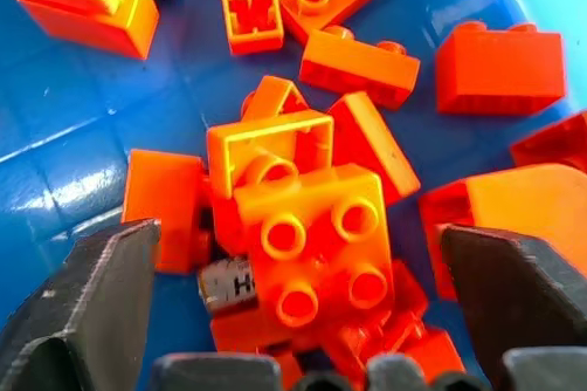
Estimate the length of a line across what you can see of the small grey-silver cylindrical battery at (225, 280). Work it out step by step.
True size: about 1.4 cm
Opposite edges: (222, 259), (230, 312)
Apparent size = sqrt((230 - 222)^2 + (312 - 259)^2) = 54 px
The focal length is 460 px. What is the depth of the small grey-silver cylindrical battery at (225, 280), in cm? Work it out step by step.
Depth = focal length * true size / apparent size = 460 * 1.4 / 54 = 11.9 cm
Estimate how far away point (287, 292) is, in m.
0.100
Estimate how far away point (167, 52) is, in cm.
14.2
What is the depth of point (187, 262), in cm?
12.1
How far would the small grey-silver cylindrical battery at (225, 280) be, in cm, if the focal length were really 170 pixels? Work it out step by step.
Depth = focal length * true size / apparent size = 170 * 1.4 / 54 = 4.4 cm
